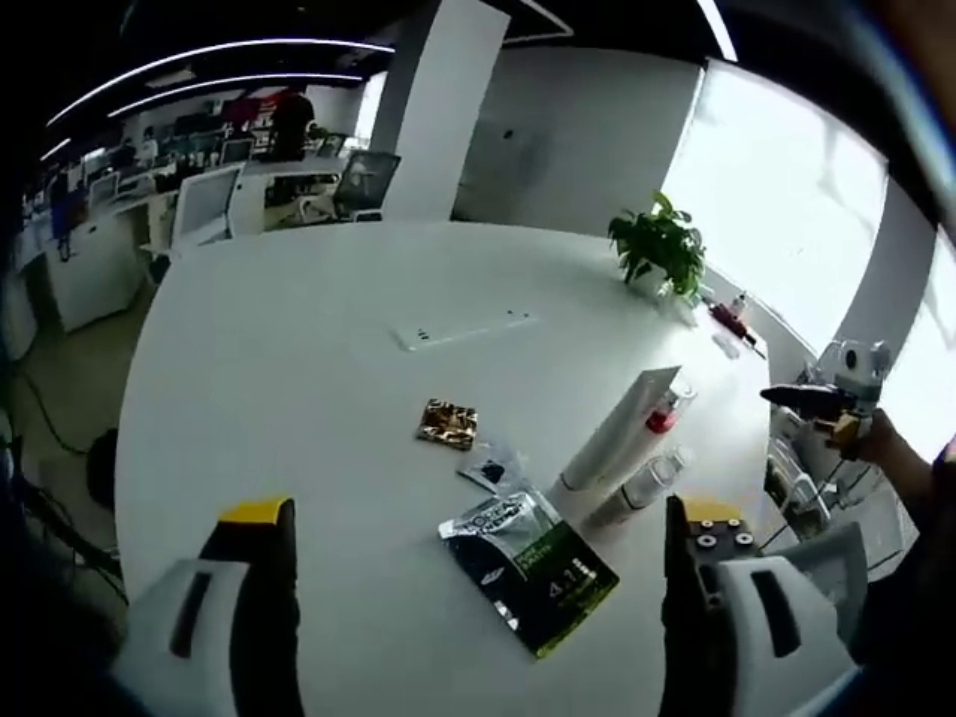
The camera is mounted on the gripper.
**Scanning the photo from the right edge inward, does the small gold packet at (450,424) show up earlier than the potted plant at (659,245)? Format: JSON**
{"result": "no"}

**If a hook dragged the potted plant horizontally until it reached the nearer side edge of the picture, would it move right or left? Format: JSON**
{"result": "right"}

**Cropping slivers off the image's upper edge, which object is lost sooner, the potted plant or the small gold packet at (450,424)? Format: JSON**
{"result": "the potted plant"}

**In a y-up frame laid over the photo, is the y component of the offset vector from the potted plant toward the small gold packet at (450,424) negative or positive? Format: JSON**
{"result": "negative"}

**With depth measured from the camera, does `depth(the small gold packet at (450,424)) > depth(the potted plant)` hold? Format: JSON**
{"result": "no"}

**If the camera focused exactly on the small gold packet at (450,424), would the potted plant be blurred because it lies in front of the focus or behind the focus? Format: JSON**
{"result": "behind the focus"}

